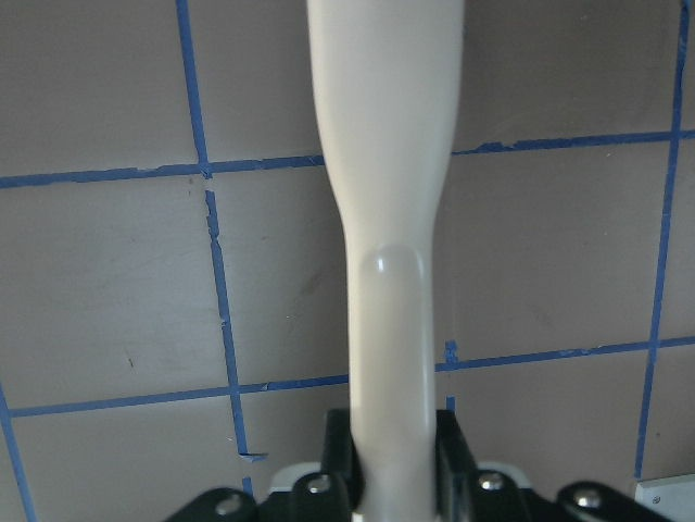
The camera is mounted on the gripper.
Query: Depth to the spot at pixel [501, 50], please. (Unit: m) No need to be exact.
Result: Somewhere near 0.49 m.
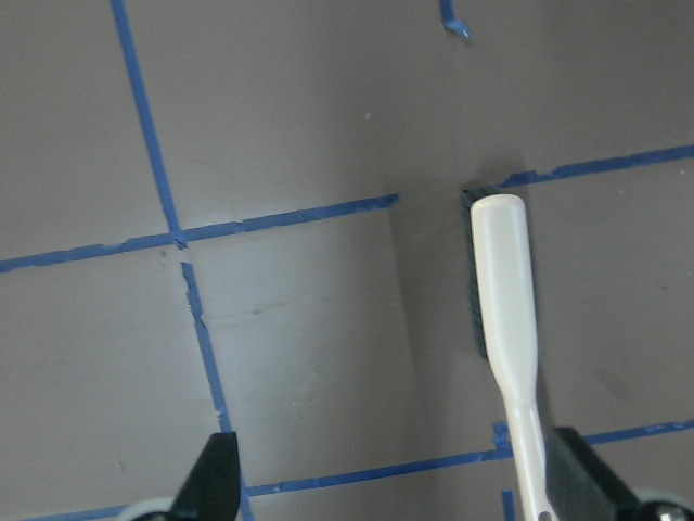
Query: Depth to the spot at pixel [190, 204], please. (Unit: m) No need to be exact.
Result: Somewhere near 0.41 m.
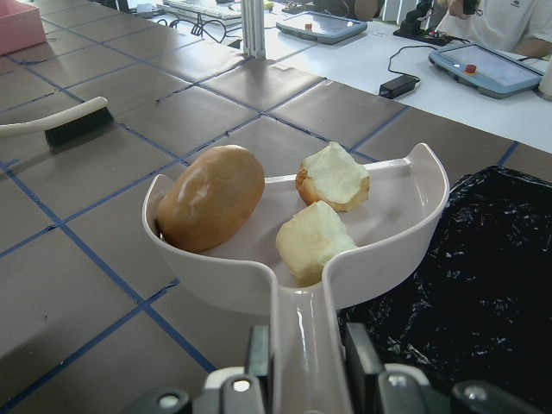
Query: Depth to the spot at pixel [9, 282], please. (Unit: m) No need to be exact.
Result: Somewhere near 0.56 m.
